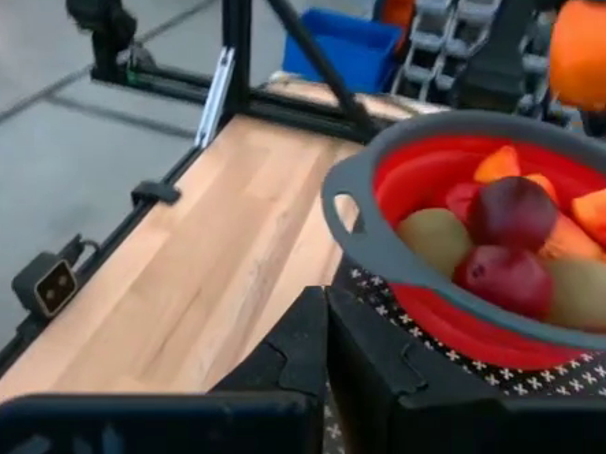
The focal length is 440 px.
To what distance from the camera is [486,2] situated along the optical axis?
187.4cm

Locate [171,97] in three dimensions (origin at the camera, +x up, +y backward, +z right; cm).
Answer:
(22.3, -74.9, -22.7)

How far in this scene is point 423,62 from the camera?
84.08 inches

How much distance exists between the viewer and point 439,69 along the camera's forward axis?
2.089 metres

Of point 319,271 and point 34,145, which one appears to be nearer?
point 319,271

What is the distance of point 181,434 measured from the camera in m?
0.035

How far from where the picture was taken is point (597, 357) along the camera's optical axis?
286 millimetres

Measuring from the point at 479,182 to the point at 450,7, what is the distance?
190.4cm

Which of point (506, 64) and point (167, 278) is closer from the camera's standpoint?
point (167, 278)

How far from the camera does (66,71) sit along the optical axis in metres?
2.558

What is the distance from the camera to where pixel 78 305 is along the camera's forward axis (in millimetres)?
428

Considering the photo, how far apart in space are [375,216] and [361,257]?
1.20 inches

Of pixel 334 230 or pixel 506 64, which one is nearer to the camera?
pixel 334 230

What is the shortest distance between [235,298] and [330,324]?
0.382 metres

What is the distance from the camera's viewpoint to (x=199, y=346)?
16.15 inches

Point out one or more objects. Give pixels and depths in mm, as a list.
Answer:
- red bowl (523, 308): 216 mm

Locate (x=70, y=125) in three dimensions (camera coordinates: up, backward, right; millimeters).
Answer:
(510, -2140, -1165)

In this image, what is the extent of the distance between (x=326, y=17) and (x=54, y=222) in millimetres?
1688
